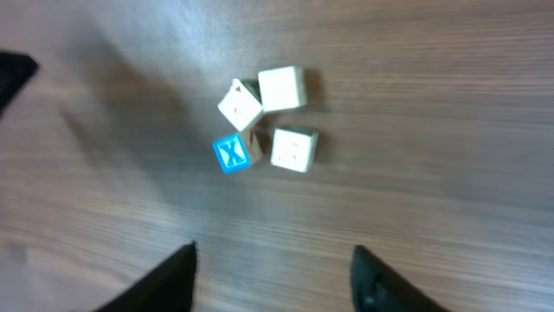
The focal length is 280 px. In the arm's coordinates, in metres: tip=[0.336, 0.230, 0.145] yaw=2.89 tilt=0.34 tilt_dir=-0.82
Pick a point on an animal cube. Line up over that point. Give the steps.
Animal cube: at (295, 139)
Where the gripper would land: (328, 153)
Offset right in the picture ≈ -0.023 m
Offset up in the picture ≈ 0.017 m
Picture right, in the arm's axes = (cos(yaw), sin(yaw)) = (cos(2.89), sin(2.89)) = (-0.969, 0.249)
Picture up, in the arm's axes = (-sin(yaw), cos(yaw)) = (-0.249, -0.969)
Move = offset right · picture right + offset up · picture up = -0.023 · (-0.969, 0.249) + 0.017 · (-0.249, -0.969) = (0.018, -0.022) m
Goal = tip + move = (0.336, 0.230) + (0.018, -0.022) = (0.354, 0.208) m
Length of the move = √(0.018² + (-0.022)²) = 0.028 m
Lined up already (within 0.02 m)? 0.028 ≥ 0.02, so no
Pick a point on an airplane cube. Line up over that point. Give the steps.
Airplane cube: at (281, 81)
Where the gripper would land: (328, 153)
Offset right in the picture ≈ -0.034 m
Offset up in the picture ≈ 0.059 m
Picture right, in the arm's axes = (cos(yaw), sin(yaw)) = (cos(2.89), sin(2.89)) = (-0.969, 0.249)
Picture up, in the arm's axes = (-sin(yaw), cos(yaw)) = (-0.249, -0.969)
Move = offset right · picture right + offset up · picture up = -0.034 · (-0.969, 0.249) + 0.059 · (-0.249, -0.969) = (0.018, -0.066) m
Goal = tip + move = (0.336, 0.230) + (0.018, -0.066) = (0.354, 0.164) m
Length of the move = √(0.018² + (-0.066)²) = 0.068 m
Lined up already (within 0.02 m)? 0.068 ≥ 0.02, so no
